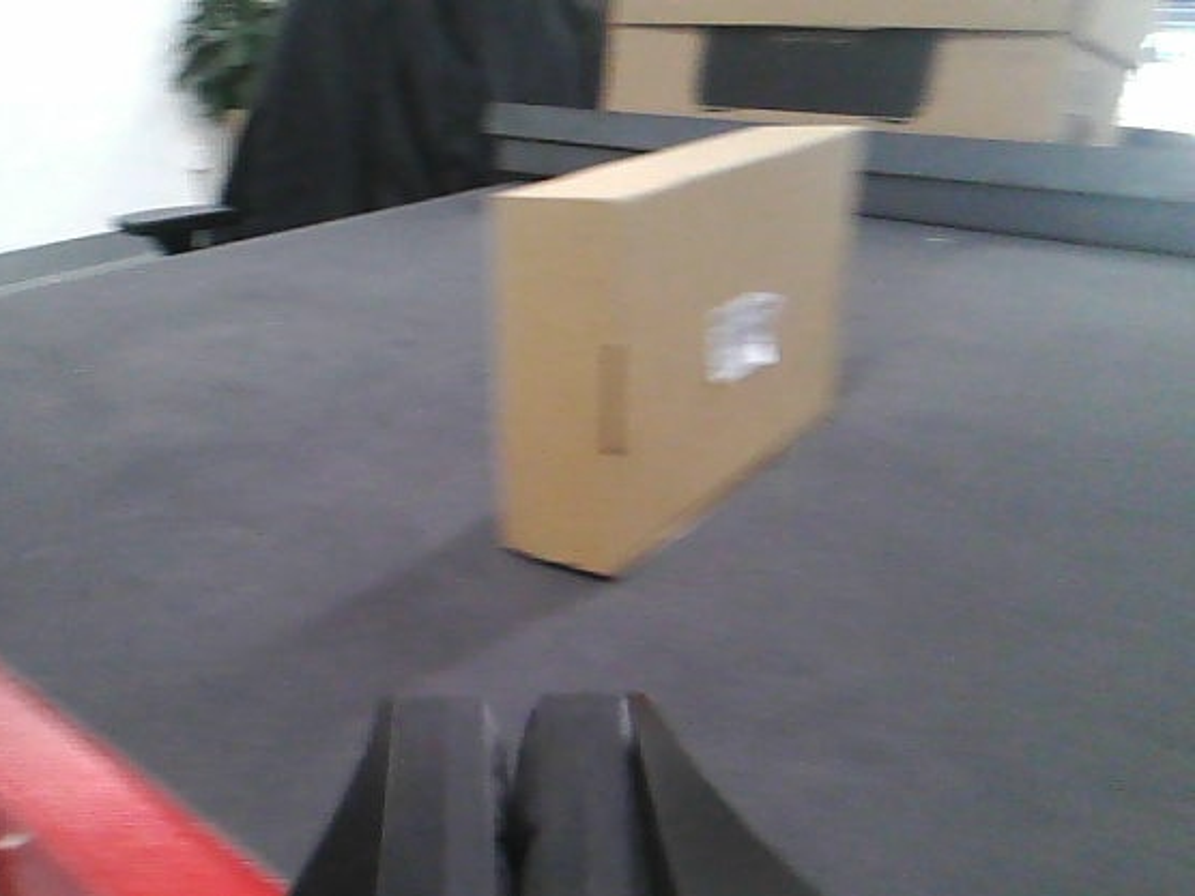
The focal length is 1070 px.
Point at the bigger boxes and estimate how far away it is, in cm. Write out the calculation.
Pixel: (830, 74)
Opposite edges: (609, 70), (1125, 70)
Span in pixels = 1125 - 609 = 516 px
Physical span: about 51.7 cm
Depth = focal length * physical span / span in pixels = 1070 * 51.7 / 516 = 107.2 cm
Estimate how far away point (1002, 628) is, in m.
0.392
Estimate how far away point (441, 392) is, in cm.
62.2
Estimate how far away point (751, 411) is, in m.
0.489
